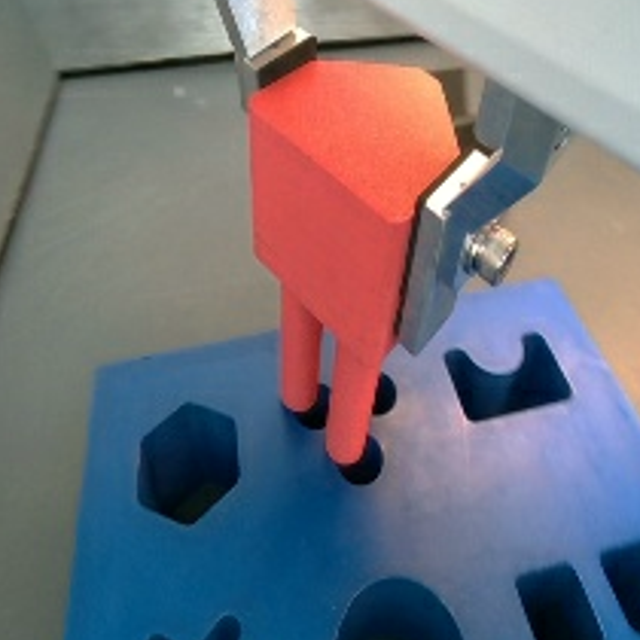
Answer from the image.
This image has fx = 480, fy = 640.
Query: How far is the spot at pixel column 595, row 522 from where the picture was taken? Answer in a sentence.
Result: The camera sees the spot at pixel column 595, row 522 at a depth of 0.174 m.
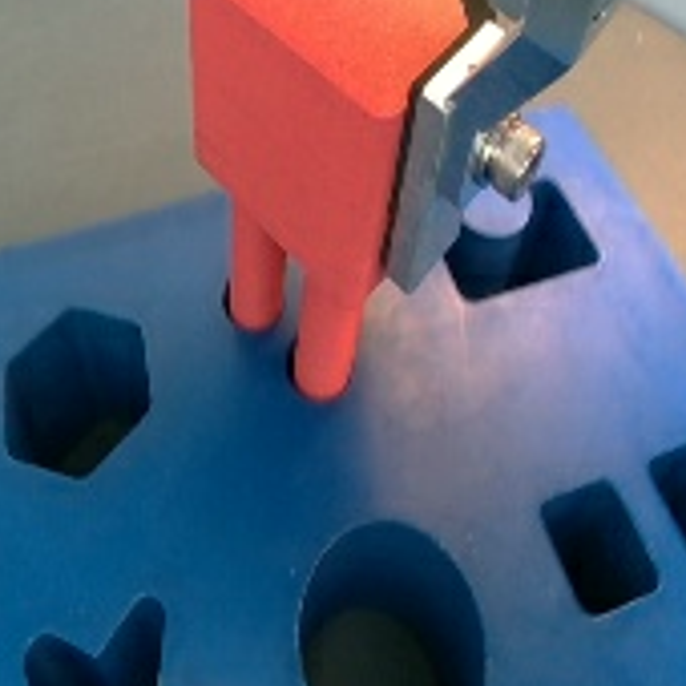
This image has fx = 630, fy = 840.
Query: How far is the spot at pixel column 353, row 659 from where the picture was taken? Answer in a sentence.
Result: The camera sees the spot at pixel column 353, row 659 at a depth of 0.196 m.
